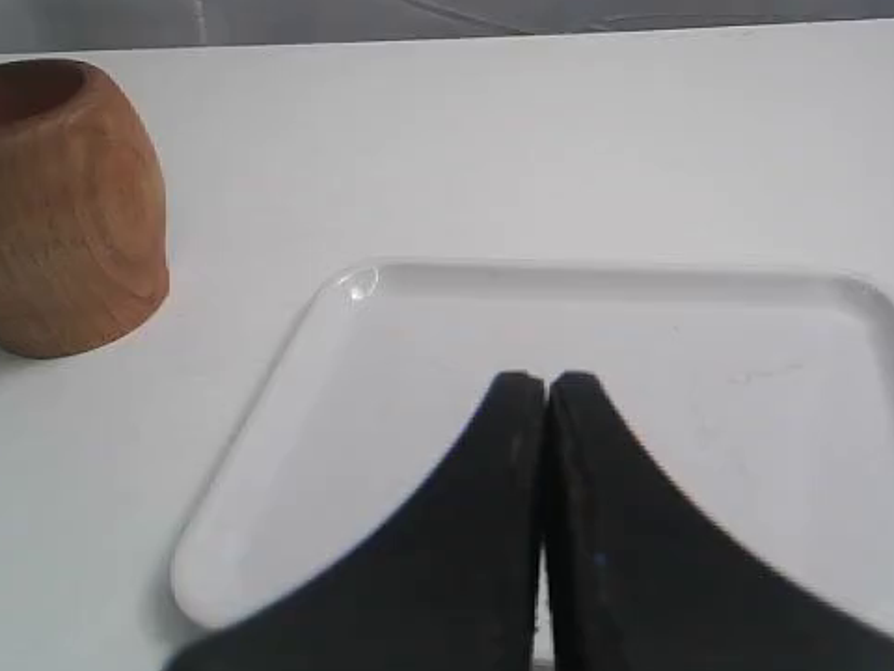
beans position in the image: Beans not found
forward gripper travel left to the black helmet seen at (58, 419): Black helmet not found
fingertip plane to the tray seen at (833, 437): 8 in
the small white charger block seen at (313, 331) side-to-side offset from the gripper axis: No small white charger block in view
